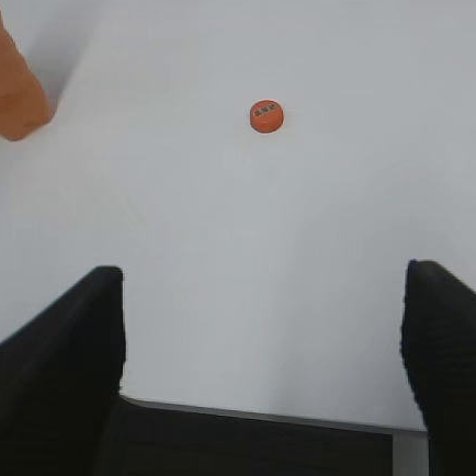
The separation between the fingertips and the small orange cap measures 35 centimetres.
